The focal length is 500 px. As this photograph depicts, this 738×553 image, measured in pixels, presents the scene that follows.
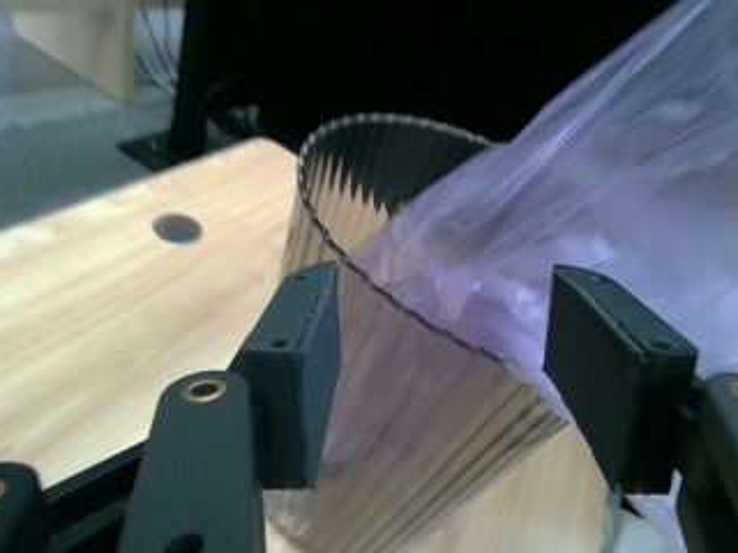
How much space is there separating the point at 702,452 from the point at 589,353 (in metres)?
0.023

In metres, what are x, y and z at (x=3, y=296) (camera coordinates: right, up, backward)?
(-0.301, -0.016, -0.428)

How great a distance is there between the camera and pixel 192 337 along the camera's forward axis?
0.454 m

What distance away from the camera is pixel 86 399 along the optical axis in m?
0.384

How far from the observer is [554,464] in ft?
1.549

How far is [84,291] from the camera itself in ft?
1.492

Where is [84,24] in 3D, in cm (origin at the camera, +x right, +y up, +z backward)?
(-103.3, 92.0, -186.8)

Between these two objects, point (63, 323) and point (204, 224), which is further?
point (204, 224)

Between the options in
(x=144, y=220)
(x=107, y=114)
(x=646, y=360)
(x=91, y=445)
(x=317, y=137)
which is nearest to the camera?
(x=646, y=360)

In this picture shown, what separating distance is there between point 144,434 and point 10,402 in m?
0.093

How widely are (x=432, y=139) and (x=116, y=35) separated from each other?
6.315ft

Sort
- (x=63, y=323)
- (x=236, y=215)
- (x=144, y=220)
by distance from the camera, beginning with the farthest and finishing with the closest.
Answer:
(x=236, y=215) → (x=144, y=220) → (x=63, y=323)

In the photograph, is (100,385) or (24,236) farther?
(24,236)

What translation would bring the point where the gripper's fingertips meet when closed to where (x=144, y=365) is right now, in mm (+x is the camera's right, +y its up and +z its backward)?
(-201, -66, -308)

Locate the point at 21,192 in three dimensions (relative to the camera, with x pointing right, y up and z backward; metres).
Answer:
(-0.957, 0.233, -1.431)

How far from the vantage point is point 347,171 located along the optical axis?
310 millimetres

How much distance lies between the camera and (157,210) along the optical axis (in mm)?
562

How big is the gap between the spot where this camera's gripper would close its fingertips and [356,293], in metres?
0.076

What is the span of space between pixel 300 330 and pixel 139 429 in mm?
357

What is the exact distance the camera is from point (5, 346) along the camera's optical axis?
0.396m

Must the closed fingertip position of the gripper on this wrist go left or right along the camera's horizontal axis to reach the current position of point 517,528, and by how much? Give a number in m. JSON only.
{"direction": "right", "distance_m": 0.108}

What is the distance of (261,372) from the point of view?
73 mm

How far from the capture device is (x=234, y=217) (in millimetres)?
595

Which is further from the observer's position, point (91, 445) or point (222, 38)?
point (222, 38)

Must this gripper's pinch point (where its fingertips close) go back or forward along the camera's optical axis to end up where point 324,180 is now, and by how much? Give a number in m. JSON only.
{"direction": "forward", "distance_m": 0.185}

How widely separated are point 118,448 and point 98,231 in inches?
9.51
